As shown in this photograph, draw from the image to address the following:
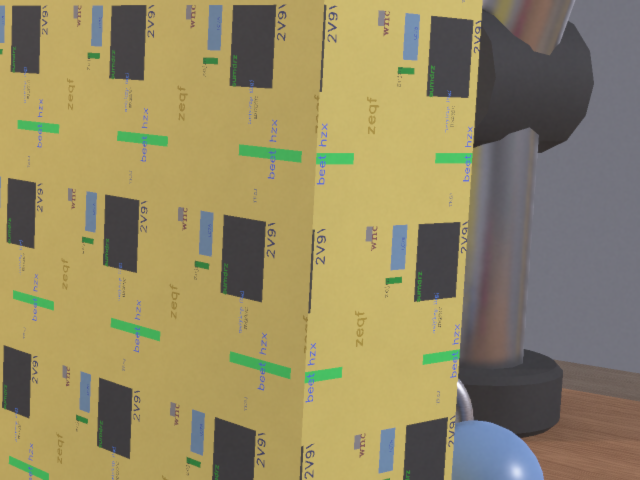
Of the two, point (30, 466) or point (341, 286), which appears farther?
point (30, 466)

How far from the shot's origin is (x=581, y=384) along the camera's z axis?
4.926 m

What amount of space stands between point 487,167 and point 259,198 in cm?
43.2

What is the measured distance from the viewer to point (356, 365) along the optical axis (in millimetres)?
333

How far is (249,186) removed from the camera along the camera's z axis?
333 millimetres

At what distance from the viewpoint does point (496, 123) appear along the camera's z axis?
0.731m

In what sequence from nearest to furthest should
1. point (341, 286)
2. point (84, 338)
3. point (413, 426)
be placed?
point (341, 286) < point (413, 426) < point (84, 338)

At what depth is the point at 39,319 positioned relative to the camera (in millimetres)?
405

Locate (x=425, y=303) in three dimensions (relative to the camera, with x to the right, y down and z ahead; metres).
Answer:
(0.027, 0.016, 0.348)

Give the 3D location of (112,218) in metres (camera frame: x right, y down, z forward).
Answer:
(-0.057, -0.006, 0.376)

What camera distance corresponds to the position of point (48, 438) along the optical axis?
404 mm

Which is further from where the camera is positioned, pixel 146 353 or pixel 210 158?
pixel 146 353

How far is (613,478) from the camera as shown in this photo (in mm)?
685

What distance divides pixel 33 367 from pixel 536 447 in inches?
15.41

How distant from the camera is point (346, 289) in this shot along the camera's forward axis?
32.7 cm

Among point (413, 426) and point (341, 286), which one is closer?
point (341, 286)

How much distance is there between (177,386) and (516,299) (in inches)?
17.09

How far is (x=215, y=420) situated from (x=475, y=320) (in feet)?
1.399

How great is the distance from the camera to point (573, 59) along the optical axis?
2.511 ft

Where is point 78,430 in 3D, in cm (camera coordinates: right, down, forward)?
(-6.9, 5.5, 39.3)

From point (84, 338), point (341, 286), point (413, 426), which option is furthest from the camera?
point (84, 338)

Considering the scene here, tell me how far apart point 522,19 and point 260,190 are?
43.1cm

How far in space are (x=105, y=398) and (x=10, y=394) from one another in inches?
2.01
